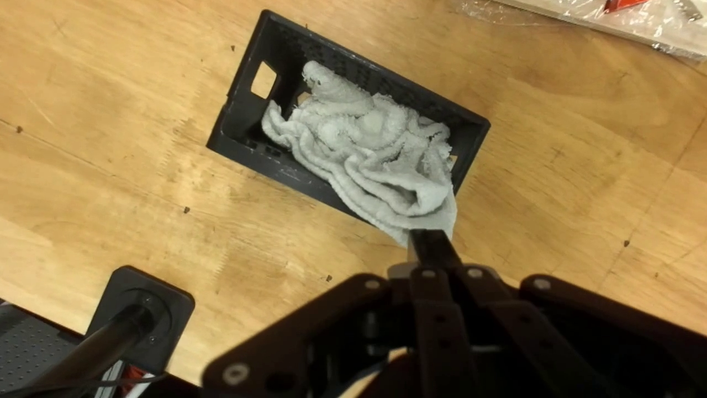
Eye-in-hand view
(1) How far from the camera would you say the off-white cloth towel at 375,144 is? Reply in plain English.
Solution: Around 10.6 inches.
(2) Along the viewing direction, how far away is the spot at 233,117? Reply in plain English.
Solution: 8.8 inches or so.
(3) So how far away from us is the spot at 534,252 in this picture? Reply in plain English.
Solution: I'd say 14.4 inches.
